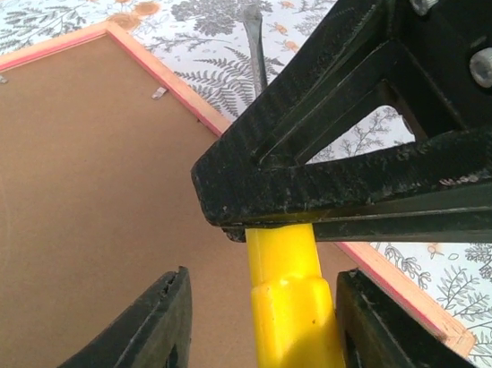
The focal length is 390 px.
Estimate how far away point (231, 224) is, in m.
0.085
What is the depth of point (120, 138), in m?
0.320
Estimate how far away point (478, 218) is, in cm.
8.8
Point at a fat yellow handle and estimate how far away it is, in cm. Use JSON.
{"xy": [292, 303], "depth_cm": 7.6}
